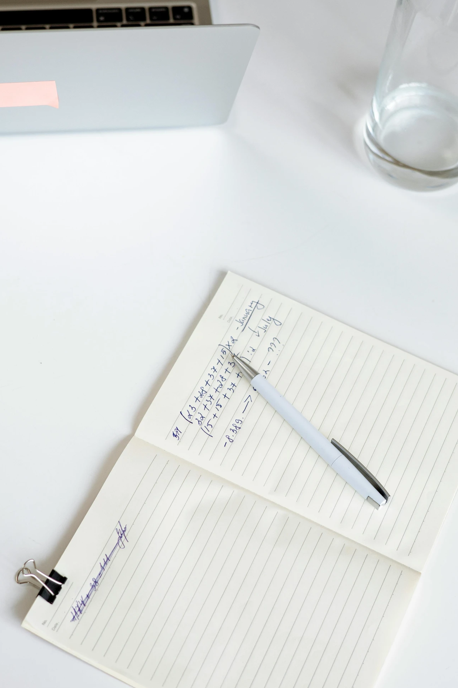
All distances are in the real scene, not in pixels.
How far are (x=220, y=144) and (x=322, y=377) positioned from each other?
0.95ft

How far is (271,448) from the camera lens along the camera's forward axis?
630mm

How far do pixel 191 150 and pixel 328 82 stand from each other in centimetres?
19

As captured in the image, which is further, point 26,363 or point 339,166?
point 339,166

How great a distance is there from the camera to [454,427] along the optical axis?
2.13 ft

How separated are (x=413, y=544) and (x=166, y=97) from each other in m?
0.48

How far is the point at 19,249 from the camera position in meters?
0.71

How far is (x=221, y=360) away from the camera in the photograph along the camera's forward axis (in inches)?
26.3

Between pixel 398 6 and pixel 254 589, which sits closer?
pixel 254 589

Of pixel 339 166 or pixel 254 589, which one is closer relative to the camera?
pixel 254 589

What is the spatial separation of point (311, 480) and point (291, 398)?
3.0 inches

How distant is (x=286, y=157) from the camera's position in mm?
784

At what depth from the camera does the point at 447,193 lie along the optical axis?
2.55 ft

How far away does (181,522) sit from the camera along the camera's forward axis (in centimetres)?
60

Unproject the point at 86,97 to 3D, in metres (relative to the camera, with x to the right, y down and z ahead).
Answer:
(-0.14, -0.24, 0.72)

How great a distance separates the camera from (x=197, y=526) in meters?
0.60

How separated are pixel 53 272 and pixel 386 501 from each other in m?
0.37

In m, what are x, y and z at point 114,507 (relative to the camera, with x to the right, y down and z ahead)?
(-0.09, 0.13, 0.60)

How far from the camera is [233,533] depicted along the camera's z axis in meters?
0.60

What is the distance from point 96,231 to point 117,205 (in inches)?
1.5

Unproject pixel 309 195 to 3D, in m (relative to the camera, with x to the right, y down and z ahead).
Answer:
(0.08, -0.16, 0.77)
